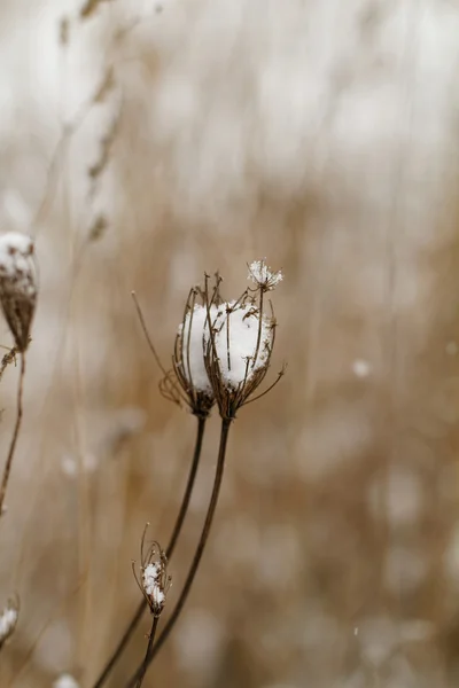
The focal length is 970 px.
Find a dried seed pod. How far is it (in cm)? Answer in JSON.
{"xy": [240, 343], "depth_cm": 39.1}
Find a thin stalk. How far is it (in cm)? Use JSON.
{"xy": [195, 556], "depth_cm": 38.8}
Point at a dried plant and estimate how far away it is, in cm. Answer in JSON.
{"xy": [196, 406], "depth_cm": 39.9}
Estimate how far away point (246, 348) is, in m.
0.39
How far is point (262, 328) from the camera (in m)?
0.39
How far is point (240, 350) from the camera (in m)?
0.39
